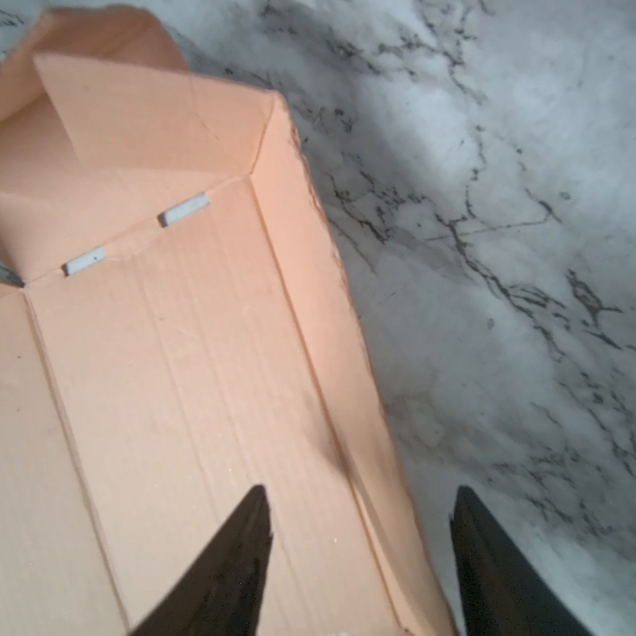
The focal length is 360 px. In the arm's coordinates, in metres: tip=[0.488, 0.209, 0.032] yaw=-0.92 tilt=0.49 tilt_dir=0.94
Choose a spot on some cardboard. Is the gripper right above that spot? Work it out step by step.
Cardboard: pixel (86, 407)
Spot straight below the gripper: (372, 492)
Offset right in the picture ≈ -0.109 m
Offset up in the picture ≈ 0.015 m
Picture right, in the arm's axes = (cos(yaw), sin(yaw)) = (cos(-0.92), sin(-0.92)) = (0.606, -0.796)
Picture up, in the arm's axes = (-sin(yaw), cos(yaw)) = (0.796, 0.606)
Move = offset right × picture right + offset up × picture up = -0.109 × (0.606, -0.796) + 0.015 × (0.796, 0.606) = (-0.054, 0.096) m
Goal = tip + move = (0.488, 0.209) + (-0.054, 0.096) = (0.434, 0.305) m
Length of the move = √((-0.054)² + 0.096²) = 0.110 m
Lined up (within 0.02 m)? 0.110 ≥ 0.02, so no
